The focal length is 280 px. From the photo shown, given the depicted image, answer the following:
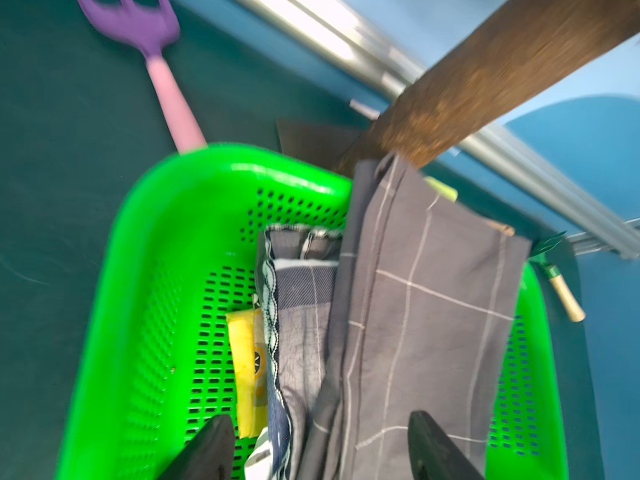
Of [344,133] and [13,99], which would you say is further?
[344,133]

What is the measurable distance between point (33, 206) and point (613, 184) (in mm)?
709

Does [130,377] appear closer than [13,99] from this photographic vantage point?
Yes

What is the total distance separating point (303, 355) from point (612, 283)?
0.68 meters

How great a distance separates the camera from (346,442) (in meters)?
0.15

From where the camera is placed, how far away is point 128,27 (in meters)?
0.23

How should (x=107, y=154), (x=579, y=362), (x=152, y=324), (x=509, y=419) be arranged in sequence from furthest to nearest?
(x=579, y=362) > (x=509, y=419) > (x=107, y=154) > (x=152, y=324)

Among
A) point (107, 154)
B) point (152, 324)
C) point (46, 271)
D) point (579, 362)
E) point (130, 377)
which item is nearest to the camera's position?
point (130, 377)

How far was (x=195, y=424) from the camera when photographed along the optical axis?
19.8 cm

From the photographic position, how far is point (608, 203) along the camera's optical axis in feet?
1.55

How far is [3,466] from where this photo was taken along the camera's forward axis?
15.8 centimetres

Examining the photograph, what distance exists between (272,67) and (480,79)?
21.9cm

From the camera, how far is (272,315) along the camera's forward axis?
0.17 metres

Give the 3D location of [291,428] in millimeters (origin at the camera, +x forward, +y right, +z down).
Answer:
(158, -16, 102)

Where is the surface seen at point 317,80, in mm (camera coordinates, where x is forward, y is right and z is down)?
(320, -3, -171)

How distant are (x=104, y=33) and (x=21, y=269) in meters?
0.18

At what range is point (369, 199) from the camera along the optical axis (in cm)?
18.3

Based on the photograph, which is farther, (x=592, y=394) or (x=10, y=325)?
(x=592, y=394)

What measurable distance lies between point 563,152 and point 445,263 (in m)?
0.34

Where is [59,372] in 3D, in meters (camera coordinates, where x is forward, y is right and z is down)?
(0.177, -0.166, 0.079)

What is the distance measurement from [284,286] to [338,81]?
0.827ft

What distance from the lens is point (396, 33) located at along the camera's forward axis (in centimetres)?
28.3

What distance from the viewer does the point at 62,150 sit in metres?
0.20
